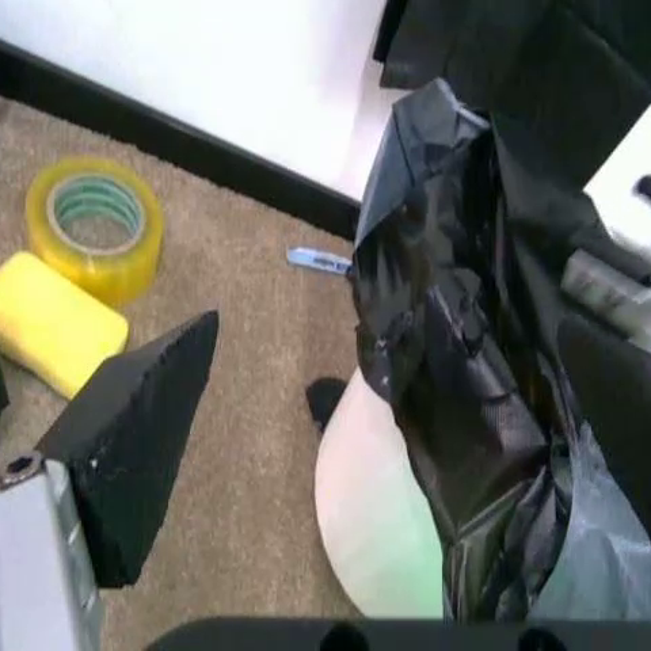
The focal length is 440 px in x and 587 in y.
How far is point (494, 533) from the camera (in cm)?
20.3
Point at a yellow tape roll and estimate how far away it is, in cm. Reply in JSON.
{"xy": [83, 186], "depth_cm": 45.8}
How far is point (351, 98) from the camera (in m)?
0.53
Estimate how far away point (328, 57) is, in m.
0.50
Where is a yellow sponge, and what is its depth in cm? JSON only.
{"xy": [52, 326], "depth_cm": 38.8}
